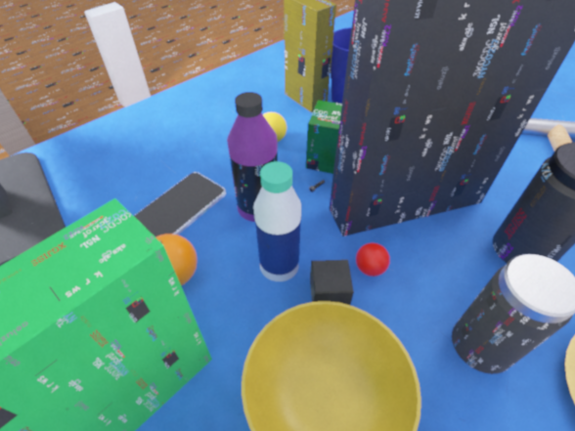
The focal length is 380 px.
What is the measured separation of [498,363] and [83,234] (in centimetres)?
37.6

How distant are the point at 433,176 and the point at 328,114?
0.560 ft

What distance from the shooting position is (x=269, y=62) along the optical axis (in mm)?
809

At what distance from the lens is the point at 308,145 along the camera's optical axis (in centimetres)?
55.5

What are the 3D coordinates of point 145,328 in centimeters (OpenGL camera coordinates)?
(-10.5, -8.4, -27.7)

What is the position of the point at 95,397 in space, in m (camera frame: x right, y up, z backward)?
(-0.142, -0.135, -0.276)

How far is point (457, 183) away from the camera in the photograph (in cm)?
48.8

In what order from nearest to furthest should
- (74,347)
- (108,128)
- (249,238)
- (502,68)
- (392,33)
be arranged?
(74,347), (392,33), (502,68), (249,238), (108,128)

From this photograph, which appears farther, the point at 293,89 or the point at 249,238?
the point at 293,89

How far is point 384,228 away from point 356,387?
21.6 cm

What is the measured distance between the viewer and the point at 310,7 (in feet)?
1.848

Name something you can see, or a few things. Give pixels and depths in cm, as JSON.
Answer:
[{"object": "ball", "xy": [373, 259], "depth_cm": 43.8}, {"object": "box", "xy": [308, 47], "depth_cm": 60.8}, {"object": "jar", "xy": [515, 313], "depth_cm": 31.0}, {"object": "bottle", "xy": [249, 150], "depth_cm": 42.9}]

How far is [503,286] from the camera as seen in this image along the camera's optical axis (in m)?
0.316

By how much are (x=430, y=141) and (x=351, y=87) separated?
0.110 meters

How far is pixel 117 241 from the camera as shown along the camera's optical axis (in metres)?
0.244

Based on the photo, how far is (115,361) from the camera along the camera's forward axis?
0.271m

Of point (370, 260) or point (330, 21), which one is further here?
point (330, 21)

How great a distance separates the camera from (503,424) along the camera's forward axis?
36.0cm
